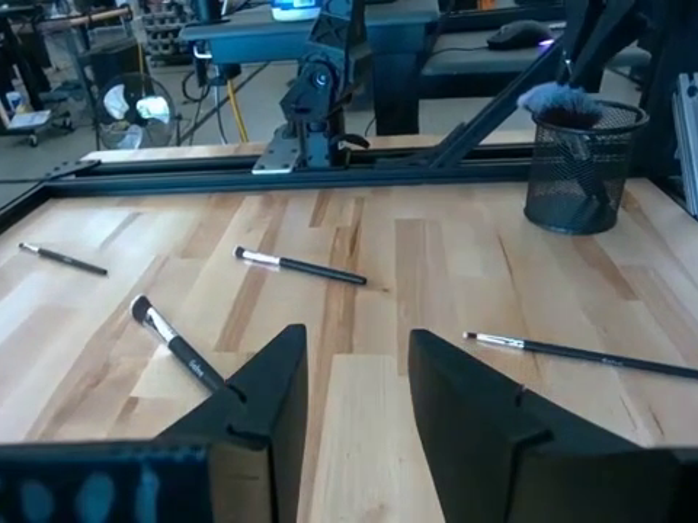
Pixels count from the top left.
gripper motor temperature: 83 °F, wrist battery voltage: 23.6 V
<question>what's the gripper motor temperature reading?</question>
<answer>83 °F</answer>
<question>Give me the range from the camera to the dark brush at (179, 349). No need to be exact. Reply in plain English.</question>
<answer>Relative to the camera, the dark brush at (179, 349) sits at a depth of 33 cm.</answer>
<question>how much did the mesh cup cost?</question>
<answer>can't tell from a photo</answer>
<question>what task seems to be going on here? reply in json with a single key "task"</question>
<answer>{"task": "picking up makeup brushes and putting them in the mesh cup"}</answer>
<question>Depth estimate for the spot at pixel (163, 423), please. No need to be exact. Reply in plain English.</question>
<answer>The camera's distance to the spot at pixel (163, 423) comes out to 28 cm.</answer>
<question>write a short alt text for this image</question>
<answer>a robot gripper faces a wooden table with makeup brushes scattered across it and a black mesh cup at the back.</answer>
